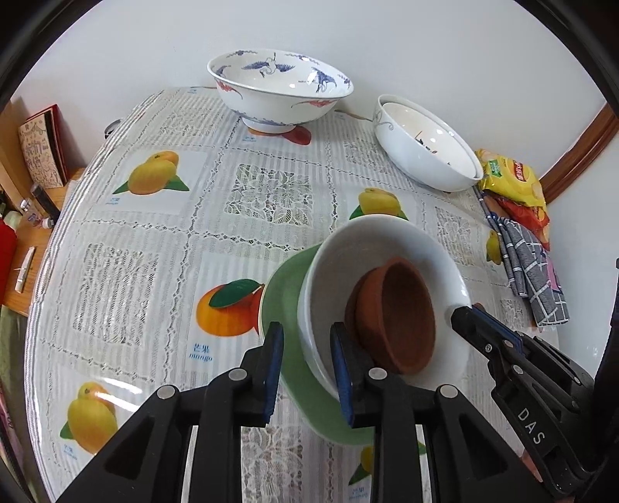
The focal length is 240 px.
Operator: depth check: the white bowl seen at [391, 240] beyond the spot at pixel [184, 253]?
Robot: No.
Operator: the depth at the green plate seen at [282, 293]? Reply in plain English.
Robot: Maybe 0.142 m.
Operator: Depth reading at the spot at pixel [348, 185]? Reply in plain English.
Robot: 0.254 m, roughly.
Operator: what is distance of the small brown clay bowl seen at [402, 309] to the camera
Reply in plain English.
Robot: About 0.141 m from the camera.
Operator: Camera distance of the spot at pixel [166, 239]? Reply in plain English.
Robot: That's 0.174 m.
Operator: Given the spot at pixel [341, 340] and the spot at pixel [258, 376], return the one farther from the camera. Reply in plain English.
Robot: The spot at pixel [341, 340], I'd say.
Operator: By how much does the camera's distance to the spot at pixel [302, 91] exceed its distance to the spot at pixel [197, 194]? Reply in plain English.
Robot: Something like 0.081 m.
